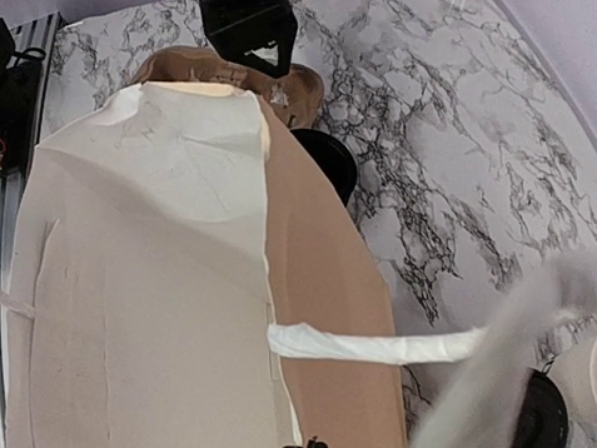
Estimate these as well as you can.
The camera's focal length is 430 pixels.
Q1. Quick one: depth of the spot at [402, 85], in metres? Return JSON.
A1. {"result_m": 0.508}

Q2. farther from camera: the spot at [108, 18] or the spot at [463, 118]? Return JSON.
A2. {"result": "spot at [108, 18]"}

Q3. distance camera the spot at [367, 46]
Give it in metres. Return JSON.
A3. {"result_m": 0.538}

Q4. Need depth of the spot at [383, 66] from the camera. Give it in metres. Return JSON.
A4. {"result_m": 0.522}

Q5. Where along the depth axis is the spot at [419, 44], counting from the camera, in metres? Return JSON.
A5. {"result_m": 0.546}

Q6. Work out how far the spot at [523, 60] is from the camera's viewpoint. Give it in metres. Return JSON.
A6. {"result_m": 0.548}

